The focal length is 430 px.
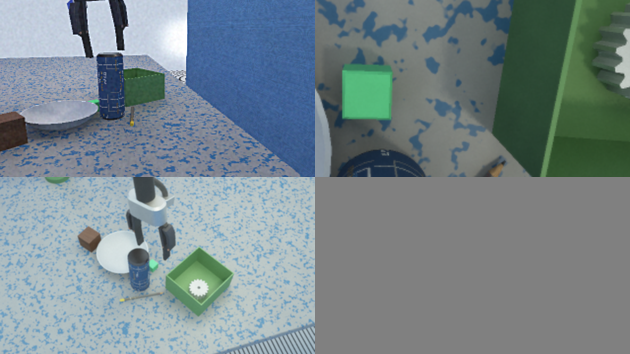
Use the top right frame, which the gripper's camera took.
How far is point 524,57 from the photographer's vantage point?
203 mm

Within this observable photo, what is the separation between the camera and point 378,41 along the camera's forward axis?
0.213 meters

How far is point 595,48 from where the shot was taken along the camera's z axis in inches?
9.24

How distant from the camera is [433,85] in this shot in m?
0.224
